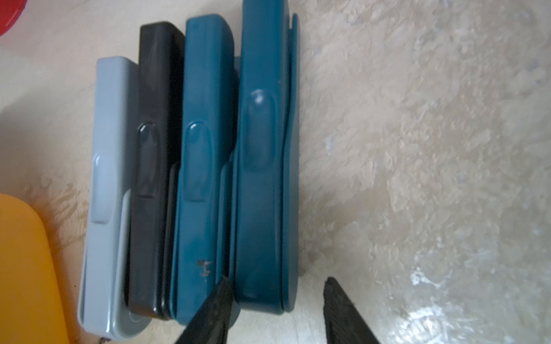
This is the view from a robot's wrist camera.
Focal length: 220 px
**Question:** Is the surface at 127,216 nearer than 18 cm to the camera or not?
**Answer:** yes

**Question:** dist the surface at 229,83 to the outer teal pliers @ 262,147? Roughly is fine.
**Answer:** Around 4 cm.

**Question:** Please report the distance between the lens and the outer teal pliers @ 262,147. Roughly is fine.
**Answer:** Estimated at 10 cm.

**Question:** Determine the distance from the surface at 315,26 to the surface at 384,321. Roughly is fine.
**Answer:** It's about 15 cm.

